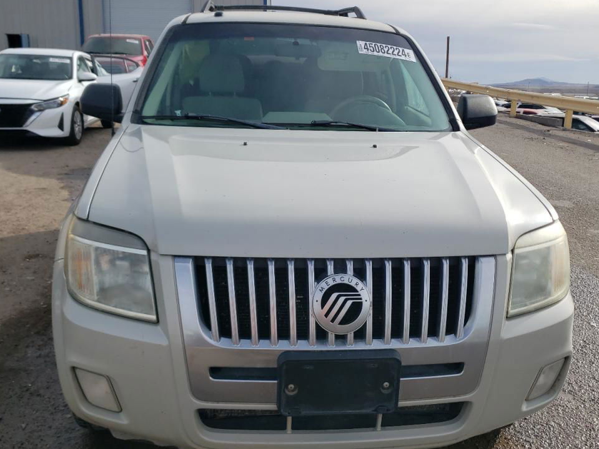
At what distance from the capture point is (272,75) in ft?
11.1

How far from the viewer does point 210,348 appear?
1.90 metres

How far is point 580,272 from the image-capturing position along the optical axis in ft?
15.4

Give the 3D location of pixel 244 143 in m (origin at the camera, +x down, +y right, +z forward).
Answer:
(-0.35, -0.24, 2.74)

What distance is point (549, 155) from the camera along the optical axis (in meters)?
10.3

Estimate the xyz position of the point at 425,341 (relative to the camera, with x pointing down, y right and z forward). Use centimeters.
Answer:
(37, 40, 198)

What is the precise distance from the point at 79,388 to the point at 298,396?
2.42 ft

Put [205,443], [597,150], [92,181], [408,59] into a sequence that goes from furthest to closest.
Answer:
[597,150], [408,59], [92,181], [205,443]

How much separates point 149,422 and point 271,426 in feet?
1.28

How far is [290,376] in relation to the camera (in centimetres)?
190

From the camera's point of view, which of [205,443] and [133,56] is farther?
[133,56]

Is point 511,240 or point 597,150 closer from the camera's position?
point 511,240

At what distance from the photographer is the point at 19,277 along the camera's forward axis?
4365 mm

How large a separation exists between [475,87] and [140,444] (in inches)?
746

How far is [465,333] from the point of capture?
6.56 ft

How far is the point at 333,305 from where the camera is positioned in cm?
191

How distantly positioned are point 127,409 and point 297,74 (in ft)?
6.72

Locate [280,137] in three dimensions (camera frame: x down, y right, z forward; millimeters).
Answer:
(-398, -88, 2875)

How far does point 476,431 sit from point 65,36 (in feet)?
92.9

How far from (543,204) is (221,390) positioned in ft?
4.56

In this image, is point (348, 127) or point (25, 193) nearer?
point (348, 127)

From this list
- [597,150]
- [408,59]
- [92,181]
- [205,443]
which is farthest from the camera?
[597,150]

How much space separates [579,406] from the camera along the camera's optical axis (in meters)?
2.93
